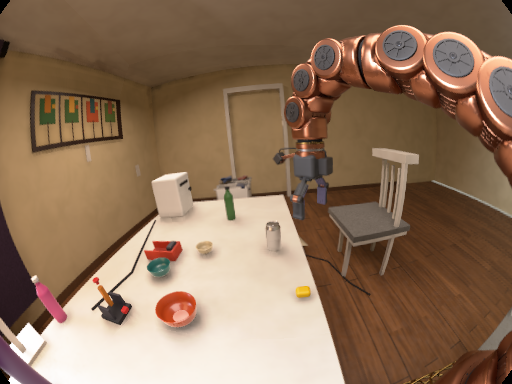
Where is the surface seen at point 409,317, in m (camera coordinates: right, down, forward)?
(1.123, 0.918, 0.821)

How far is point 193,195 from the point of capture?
3904 mm

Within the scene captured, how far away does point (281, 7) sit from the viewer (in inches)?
50.63

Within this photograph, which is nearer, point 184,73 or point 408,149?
point 184,73

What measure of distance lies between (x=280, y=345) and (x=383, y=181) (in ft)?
5.49

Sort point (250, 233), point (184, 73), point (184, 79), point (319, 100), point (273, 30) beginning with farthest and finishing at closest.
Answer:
point (184, 79) > point (184, 73) > point (273, 30) > point (250, 233) > point (319, 100)

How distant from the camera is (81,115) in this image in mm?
1508

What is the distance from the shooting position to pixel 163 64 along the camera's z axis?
2310 mm

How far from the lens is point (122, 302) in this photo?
1.403 ft

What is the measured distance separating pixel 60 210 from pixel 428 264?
3946mm

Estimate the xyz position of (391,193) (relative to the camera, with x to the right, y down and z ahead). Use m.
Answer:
(1.151, 0.013, 1.308)

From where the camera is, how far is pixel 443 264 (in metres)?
1.13

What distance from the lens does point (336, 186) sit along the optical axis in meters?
3.78

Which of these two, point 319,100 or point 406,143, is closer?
point 319,100

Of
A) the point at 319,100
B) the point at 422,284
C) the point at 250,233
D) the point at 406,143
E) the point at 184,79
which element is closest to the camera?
the point at 319,100

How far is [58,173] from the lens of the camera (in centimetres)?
124.8

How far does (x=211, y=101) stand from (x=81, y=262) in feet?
11.35

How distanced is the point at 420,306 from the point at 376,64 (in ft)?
5.54

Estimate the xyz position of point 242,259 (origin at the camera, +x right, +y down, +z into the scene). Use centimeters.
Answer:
(-5.4, 26.9, 71.4)

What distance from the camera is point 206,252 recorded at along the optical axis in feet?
2.45

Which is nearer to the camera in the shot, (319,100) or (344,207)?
(319,100)

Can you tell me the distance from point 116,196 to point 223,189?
170.3 centimetres

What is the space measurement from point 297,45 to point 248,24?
1.00m
